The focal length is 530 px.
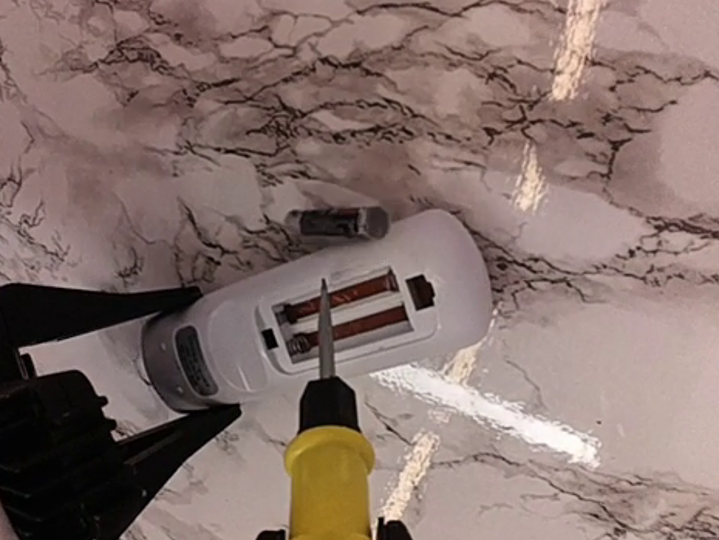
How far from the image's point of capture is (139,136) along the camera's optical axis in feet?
0.72

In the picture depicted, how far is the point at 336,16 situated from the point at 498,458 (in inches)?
6.94

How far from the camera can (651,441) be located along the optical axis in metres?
0.17

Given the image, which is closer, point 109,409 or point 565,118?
point 565,118

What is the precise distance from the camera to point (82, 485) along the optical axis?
86 mm

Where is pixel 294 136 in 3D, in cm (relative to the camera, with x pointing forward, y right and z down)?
(19.4, -2.4, -5.0)

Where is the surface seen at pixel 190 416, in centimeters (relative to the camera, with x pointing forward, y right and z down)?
(20.1, -6.7, 5.9)

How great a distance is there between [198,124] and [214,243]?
51 mm

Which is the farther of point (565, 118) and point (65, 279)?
point (65, 279)

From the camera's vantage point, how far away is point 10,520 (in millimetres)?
86

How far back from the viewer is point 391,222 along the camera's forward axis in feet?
0.62

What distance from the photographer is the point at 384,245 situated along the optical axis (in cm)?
16.6

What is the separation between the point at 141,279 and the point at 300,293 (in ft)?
0.35

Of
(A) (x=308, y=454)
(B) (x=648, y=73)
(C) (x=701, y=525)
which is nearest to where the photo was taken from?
(A) (x=308, y=454)

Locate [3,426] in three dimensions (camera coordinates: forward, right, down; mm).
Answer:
(83, -68, 30)

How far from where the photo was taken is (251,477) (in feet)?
0.81

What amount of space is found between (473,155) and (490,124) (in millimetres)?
12

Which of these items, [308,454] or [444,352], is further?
[444,352]

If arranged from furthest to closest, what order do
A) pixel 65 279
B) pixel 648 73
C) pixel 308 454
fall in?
pixel 65 279, pixel 648 73, pixel 308 454

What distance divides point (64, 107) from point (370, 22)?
0.544 feet

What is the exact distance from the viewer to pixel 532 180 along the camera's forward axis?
16.7 cm

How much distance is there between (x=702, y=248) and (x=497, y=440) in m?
0.10

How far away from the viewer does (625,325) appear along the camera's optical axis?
0.547ft
